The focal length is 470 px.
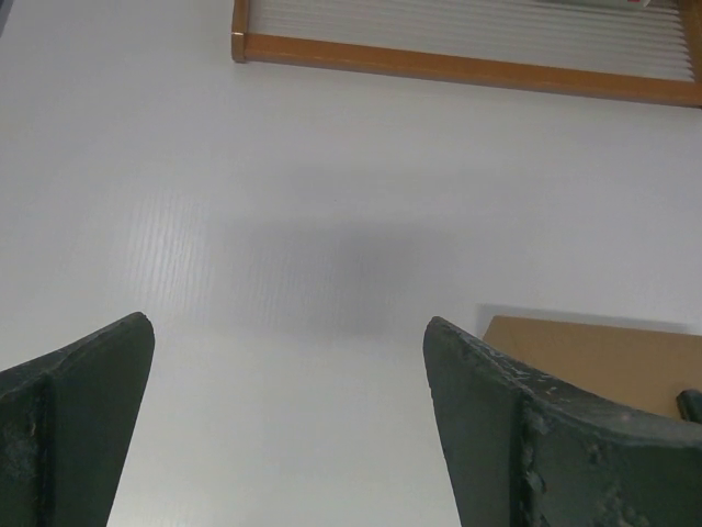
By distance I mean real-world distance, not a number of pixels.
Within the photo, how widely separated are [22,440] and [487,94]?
0.483 m

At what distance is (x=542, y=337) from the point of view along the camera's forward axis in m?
0.396

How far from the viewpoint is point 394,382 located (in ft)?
1.227

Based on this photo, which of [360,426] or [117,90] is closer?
[360,426]

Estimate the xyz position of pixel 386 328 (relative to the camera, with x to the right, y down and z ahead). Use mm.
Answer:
(28, 53, 386)

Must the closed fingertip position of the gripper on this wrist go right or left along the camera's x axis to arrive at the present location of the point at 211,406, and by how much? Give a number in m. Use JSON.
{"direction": "left", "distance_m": 0.084}

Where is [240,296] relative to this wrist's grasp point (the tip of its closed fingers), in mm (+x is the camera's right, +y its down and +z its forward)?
(-68, 8, 224)

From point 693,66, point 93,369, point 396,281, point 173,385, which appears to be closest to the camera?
point 93,369

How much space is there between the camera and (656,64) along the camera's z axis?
0.519 m

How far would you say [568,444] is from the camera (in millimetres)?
70

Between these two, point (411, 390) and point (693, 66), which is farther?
point (693, 66)

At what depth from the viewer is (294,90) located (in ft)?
1.438

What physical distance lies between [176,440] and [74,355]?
0.873 feet

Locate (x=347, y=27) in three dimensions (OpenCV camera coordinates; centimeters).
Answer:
(-0.5, -23.2, 46.8)

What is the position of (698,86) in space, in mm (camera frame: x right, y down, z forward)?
(341, -175, 499)

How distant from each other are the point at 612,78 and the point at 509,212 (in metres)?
0.180

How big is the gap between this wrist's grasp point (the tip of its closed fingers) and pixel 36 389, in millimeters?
77

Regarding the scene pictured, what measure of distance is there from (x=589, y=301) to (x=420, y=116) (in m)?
0.222

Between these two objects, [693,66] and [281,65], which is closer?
[281,65]

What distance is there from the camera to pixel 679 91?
49.4 centimetres

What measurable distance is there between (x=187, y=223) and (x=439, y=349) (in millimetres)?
301

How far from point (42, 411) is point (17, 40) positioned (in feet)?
1.550

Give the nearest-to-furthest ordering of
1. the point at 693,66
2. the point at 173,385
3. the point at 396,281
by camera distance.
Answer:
the point at 173,385 < the point at 396,281 < the point at 693,66

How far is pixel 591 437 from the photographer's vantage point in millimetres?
65

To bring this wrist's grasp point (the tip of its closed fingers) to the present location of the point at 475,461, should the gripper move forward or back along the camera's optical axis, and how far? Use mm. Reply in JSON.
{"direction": "back", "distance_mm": 42}

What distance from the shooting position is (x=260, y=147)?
1.360ft

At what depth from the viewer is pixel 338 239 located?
0.401 meters
